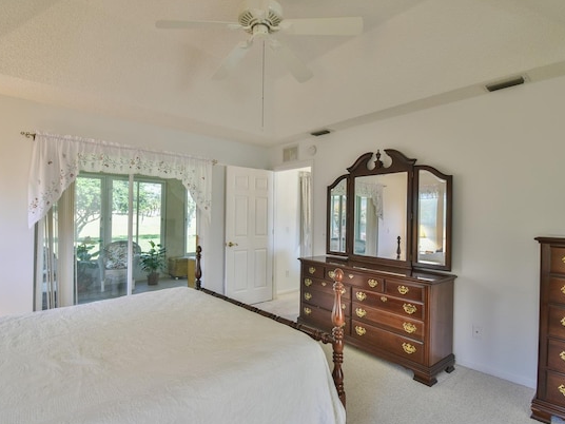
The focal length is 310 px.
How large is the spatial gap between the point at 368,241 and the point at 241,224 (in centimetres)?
188

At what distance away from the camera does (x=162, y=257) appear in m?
4.03

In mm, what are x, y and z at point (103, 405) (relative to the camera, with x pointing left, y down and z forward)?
(625, 675, 1047)

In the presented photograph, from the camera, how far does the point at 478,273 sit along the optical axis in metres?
2.84

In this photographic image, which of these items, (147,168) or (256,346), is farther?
(147,168)

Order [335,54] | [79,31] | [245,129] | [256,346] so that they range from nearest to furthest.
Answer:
[256,346]
[79,31]
[335,54]
[245,129]

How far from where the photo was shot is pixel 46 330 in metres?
1.72

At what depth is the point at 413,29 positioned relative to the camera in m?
2.74

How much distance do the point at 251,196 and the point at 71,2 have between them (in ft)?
9.57

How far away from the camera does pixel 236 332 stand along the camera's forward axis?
1.72 m

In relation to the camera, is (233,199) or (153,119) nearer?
(153,119)

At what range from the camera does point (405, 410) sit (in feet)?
7.18

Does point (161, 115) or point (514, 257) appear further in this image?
point (161, 115)

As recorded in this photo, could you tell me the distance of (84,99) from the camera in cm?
295

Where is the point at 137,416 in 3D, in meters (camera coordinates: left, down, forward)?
(0.50, 0.70, 1.03)

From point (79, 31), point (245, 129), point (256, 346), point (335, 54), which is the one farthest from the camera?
point (245, 129)

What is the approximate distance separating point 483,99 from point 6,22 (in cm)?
393

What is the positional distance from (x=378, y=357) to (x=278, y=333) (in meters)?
1.69

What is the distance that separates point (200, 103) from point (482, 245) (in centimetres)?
320

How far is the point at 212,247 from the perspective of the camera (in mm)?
4333

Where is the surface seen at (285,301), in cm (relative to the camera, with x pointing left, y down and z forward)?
(-3, 142, 490)

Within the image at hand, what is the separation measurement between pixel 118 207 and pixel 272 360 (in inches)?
116

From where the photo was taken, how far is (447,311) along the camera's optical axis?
286cm
